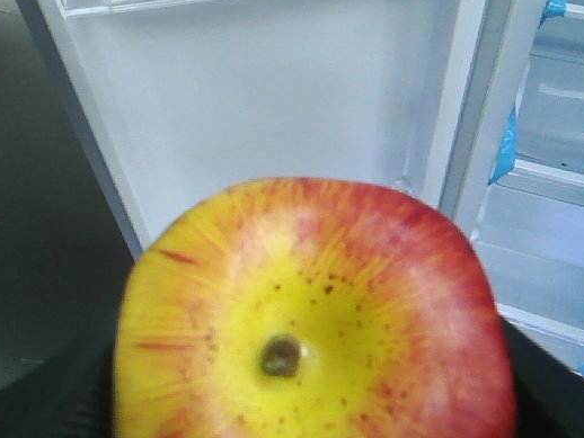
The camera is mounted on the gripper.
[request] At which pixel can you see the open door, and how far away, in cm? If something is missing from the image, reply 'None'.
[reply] [277, 89], 49.1 cm
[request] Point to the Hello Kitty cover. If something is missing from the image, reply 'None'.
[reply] None
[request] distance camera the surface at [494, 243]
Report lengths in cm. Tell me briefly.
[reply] Seen from the camera, the surface at [494, 243] lies at a depth of 128.3 cm.
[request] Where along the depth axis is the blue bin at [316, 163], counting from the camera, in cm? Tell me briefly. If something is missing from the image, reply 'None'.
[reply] None
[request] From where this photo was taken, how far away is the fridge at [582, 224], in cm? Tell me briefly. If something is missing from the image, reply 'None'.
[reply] In camera coordinates, the fridge at [582, 224] has a depth of 112.8 cm.
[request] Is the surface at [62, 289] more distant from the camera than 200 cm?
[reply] nope
